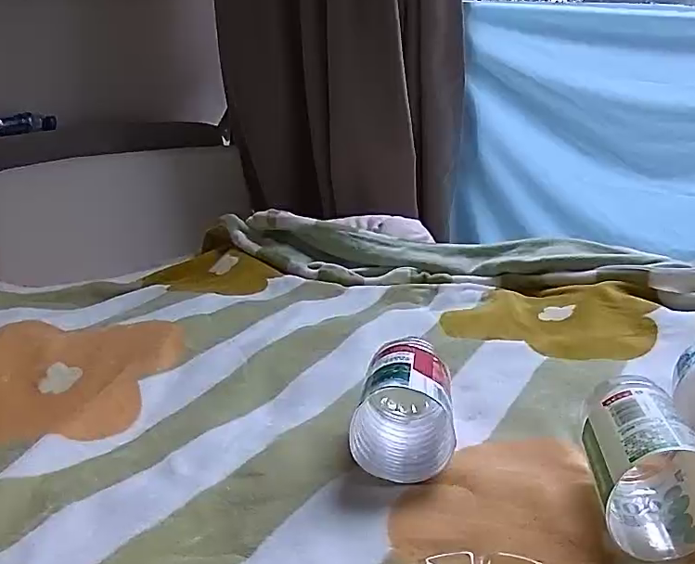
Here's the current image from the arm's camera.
Judging from the image, how far is pixel (216, 262) from the green label at (650, 478), in mm? Number only. 780
In this photo, does the blanket at (187, 507) lie less than 800 mm from the point the shot was taken from? yep
If you measured from the camera, how much farther would pixel (216, 262) be than the green label at (650, 478), in mm? Number only. 690
State how much farther from the camera pixel (523, 168) is than pixel (462, 540). [mm] Number only. 897
